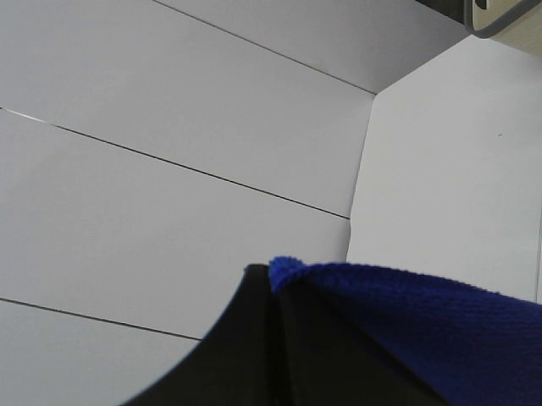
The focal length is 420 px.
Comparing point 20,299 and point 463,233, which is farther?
point 20,299

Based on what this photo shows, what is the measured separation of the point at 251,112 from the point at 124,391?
2.463 ft

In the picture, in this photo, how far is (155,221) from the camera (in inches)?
40.73

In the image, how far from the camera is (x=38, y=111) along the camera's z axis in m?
0.996

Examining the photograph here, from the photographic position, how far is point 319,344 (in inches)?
3.03

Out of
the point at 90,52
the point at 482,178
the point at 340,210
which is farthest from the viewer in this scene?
the point at 340,210

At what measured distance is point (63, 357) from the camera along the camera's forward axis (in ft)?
3.015

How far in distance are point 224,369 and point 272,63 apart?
3.964 ft

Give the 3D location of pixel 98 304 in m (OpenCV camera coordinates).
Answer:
(-0.390, 0.273, 0.961)

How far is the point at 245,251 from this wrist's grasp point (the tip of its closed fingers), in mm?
984

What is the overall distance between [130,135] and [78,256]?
1.031 ft

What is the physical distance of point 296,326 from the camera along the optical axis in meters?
0.083

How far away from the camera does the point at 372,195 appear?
1123 millimetres

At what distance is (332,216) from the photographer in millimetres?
1191

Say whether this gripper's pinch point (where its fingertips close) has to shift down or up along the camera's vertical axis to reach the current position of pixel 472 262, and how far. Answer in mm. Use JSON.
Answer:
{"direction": "down", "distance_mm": 104}

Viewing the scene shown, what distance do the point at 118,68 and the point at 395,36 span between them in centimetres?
86.8

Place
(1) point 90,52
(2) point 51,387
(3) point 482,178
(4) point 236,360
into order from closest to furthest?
(4) point 236,360
(3) point 482,178
(2) point 51,387
(1) point 90,52

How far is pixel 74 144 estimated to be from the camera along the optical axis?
1007 millimetres

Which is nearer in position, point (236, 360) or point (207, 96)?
point (236, 360)

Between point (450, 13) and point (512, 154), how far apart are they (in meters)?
0.941

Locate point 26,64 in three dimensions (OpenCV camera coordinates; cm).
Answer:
(-57.8, -28.6, 100.6)

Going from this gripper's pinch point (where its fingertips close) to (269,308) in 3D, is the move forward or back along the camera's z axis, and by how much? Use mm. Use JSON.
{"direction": "back", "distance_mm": 22}

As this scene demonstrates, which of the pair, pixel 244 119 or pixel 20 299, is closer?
pixel 20 299

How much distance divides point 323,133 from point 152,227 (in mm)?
554

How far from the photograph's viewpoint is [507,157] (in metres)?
0.731

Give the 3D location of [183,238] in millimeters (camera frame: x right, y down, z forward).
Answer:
(-216, 134, 1049)

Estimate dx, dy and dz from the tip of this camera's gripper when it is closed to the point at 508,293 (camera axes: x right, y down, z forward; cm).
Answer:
(36.9, 13.7, 53.0)
